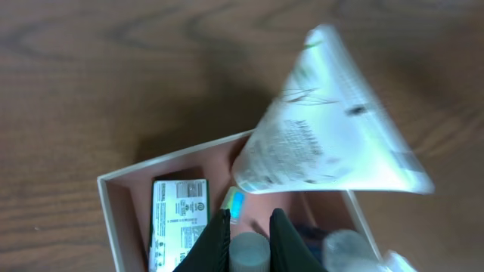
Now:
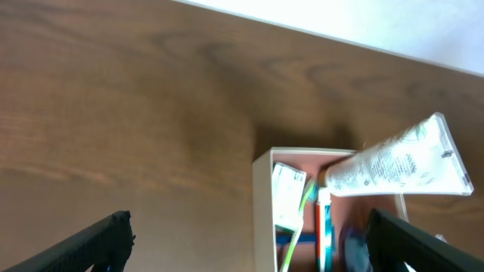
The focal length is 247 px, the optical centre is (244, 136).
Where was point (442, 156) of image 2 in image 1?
[349, 113]
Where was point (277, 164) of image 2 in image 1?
[156, 183]
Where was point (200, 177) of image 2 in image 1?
[45, 243]
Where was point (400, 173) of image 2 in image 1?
[301, 162]
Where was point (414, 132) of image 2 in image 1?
[293, 80]
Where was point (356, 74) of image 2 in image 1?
[256, 12]
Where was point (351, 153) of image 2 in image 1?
[248, 133]
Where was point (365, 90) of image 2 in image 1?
[274, 30]
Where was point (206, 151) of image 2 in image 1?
[47, 199]
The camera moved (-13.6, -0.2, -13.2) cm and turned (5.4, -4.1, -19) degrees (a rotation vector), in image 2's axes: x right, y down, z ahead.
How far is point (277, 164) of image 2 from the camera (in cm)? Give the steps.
Same point in image 1: (156, 183)
Lens distortion: small
With the camera's turn undone = (156, 183) rotated by (-5.4, 4.1, 19) degrees = (160, 177)
Parallax in x = 160 − 277 = -117 px
Pixels from centre = 160 − 244 = -84 px
Depth = (focal length × move right − pixels from centre × move ahead) / parallax = (247 × (-13.6) − (-84) × (-13.2)) / (-117) = (-3359.2 − 1108.8) / (-117) = -4468 / (-117) = 38.2 cm
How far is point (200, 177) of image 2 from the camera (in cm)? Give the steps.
Same point in image 1: (45, 243)
Lens distortion: small
With the camera's turn undone = (45, 243) rotated by (-5.4, 4.1, 19) degrees = (40, 197)
Parallax in x = 40 − 200 = -160 px
Pixels from centre = 40 − 244 = -204 px
Depth = (focal length × move right − pixels from centre × move ahead) / parallax = (247 × (-13.6) − (-204) × (-13.2)) / (-160) = (-3359.2 − 2692.8) / (-160) = -6052 / (-160) = 37.8 cm
